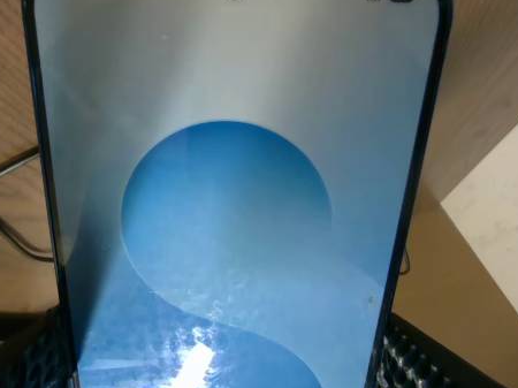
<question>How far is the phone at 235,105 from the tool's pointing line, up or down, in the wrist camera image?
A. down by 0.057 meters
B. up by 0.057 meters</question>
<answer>B. up by 0.057 meters</answer>
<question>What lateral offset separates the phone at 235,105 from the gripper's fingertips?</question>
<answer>right by 0.003 meters</answer>
